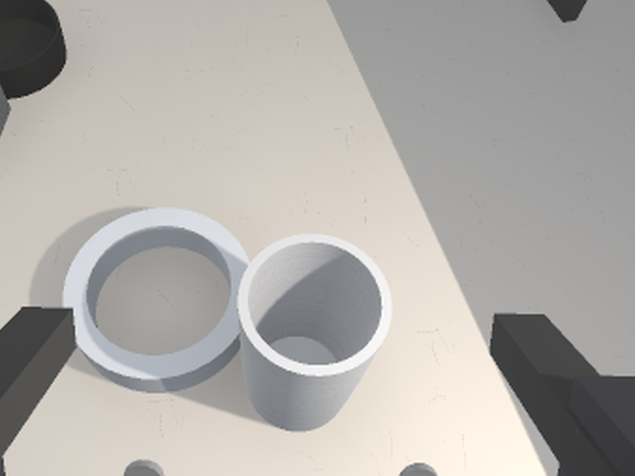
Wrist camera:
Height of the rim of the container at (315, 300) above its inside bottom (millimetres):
99
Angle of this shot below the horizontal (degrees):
59
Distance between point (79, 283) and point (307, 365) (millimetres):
153
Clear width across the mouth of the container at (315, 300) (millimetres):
54
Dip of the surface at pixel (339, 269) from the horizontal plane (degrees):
89
